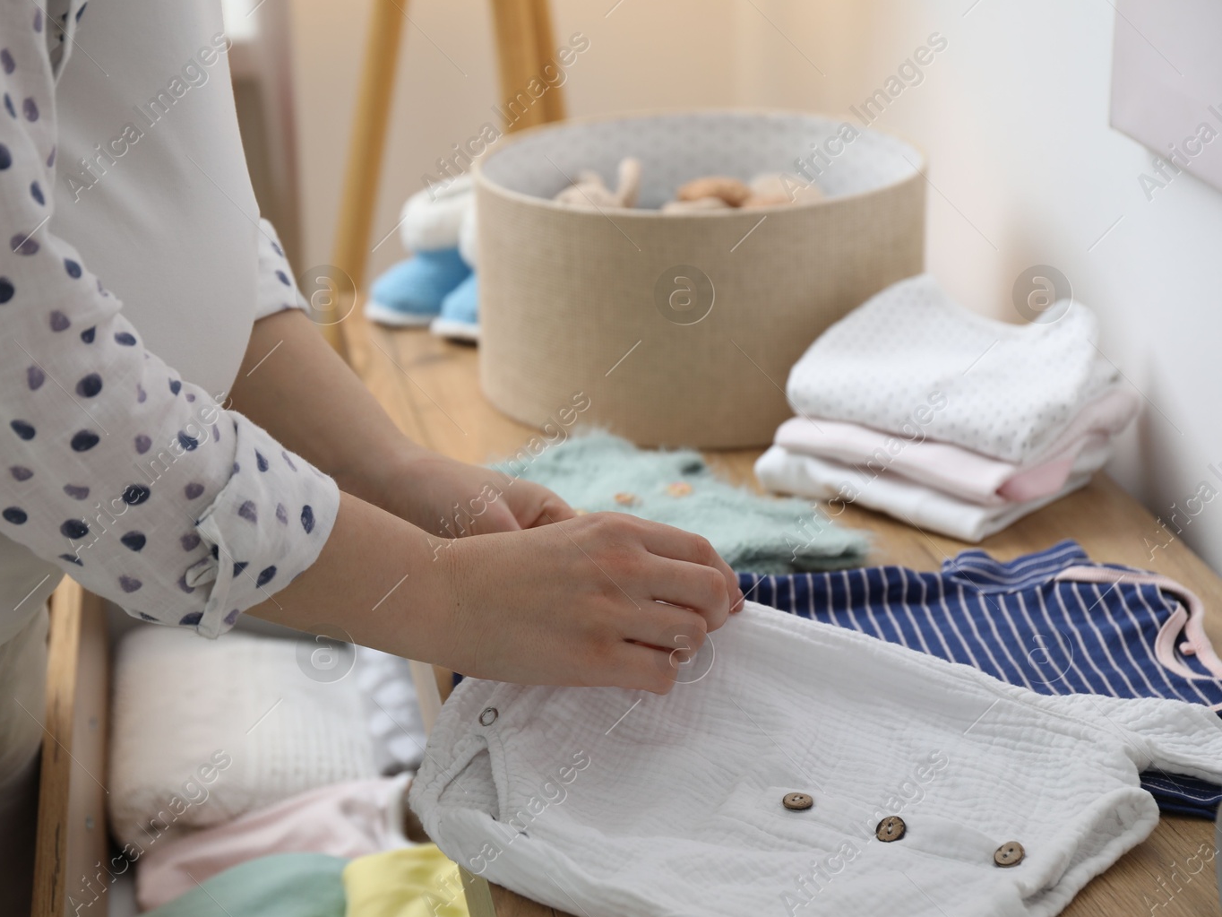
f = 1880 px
Query: Estimate the real-world distance between the baby clothing pile near (947, 412) and the pink folded cloth near (964, 462).
Result: ~3.1 cm.
Query: Let me know the depth of the mint green knitted garment near (695, 510).
Result: ~113.1 cm.
Query: Check: the baby clothing pile near (947, 412) nearer than 300 cm to camera?
Result: Yes.
Query: Give the depth of the pink folded cloth near (964, 462) relative to the camera.
Result: ~111.4 cm.
Query: quick check: the point at (229, 298) or the beige fabric storage basket closer to cam?
Result: The point at (229, 298).
Query: does the point at (793, 475) exceed 290 cm in distance from the camera
Result: No.
Query: Who is nearer to the camera, the point at (201, 523) or the point at (176, 813)?
Result: The point at (201, 523).
